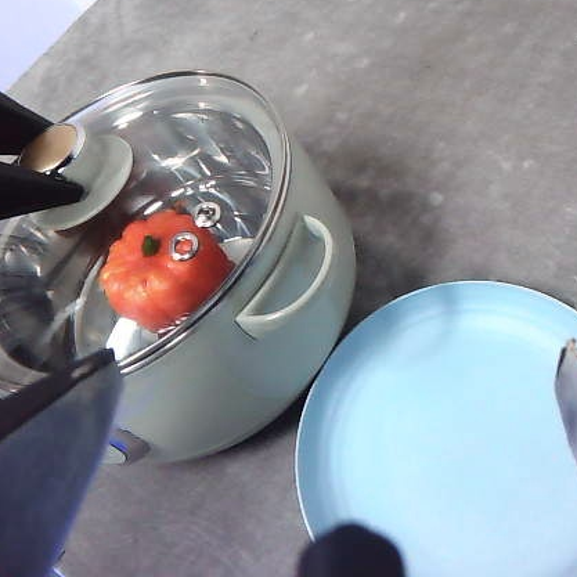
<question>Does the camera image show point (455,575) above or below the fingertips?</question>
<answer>below</answer>
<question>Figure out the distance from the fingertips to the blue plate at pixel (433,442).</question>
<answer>approximately 0.263 m</answer>
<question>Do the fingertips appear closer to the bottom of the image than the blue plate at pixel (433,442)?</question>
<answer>no</answer>
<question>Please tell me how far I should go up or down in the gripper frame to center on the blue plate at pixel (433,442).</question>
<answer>0.174 m down</answer>
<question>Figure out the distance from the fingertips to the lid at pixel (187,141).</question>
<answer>approximately 0.363 m</answer>
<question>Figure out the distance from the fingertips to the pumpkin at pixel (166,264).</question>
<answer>approximately 0.283 m</answer>
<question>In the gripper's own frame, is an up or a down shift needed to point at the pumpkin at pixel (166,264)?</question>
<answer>down</answer>
